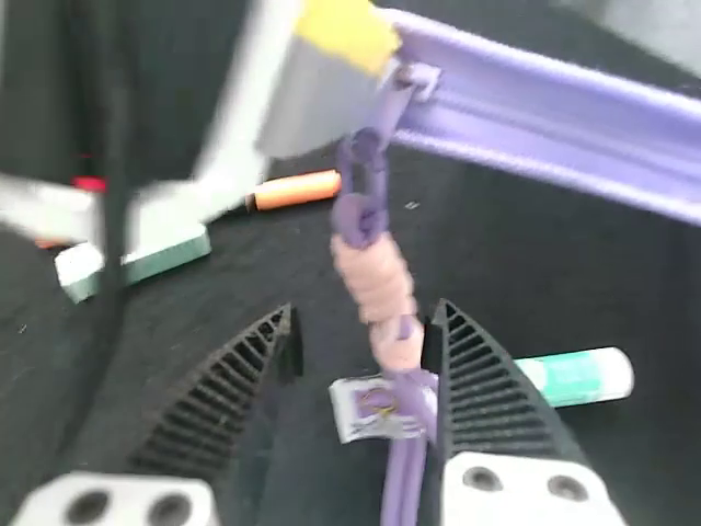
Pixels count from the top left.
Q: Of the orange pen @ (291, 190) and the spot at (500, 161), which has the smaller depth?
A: spot at (500, 161)
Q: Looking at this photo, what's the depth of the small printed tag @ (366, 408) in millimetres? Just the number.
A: 196
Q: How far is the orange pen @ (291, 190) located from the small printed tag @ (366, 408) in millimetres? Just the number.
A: 112
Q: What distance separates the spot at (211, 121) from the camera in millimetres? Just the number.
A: 63
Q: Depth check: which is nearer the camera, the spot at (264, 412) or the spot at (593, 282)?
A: spot at (264, 412)
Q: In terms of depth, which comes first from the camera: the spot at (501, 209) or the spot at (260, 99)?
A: spot at (260, 99)
